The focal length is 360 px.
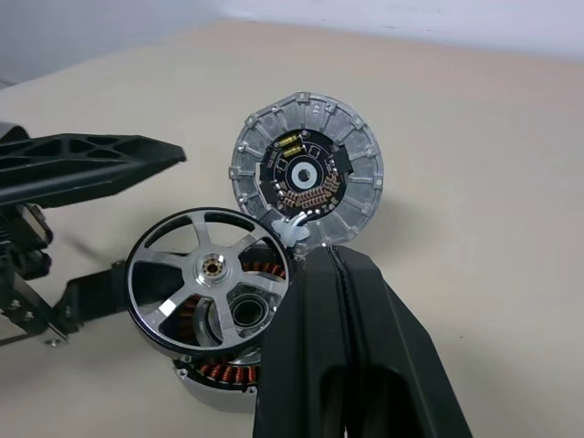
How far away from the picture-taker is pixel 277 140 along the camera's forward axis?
211mm

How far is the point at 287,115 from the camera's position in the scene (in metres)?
0.203

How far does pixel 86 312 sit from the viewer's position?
176mm

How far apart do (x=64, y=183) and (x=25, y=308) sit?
7.0 cm

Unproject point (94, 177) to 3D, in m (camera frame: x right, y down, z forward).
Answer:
(-0.071, -0.015, 0.130)

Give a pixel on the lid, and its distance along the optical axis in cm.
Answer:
[307,178], 21.2 cm

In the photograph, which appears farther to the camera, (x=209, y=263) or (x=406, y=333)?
(x=209, y=263)

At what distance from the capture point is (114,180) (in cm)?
13.3

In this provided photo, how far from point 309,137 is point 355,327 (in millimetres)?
157

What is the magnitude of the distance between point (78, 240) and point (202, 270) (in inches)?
6.25

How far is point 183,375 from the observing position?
0.521ft

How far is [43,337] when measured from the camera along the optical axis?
17.6 cm

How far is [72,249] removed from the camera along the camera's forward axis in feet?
0.864

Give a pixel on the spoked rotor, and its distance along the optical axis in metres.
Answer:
(208, 278), 0.165 metres

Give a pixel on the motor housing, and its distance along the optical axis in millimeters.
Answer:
(229, 370), 160 millimeters

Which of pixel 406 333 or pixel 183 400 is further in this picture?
pixel 183 400

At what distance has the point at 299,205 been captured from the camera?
0.709ft

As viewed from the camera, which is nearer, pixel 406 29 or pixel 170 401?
pixel 170 401

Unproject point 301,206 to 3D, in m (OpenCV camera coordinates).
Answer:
(0.008, -0.007, 0.216)
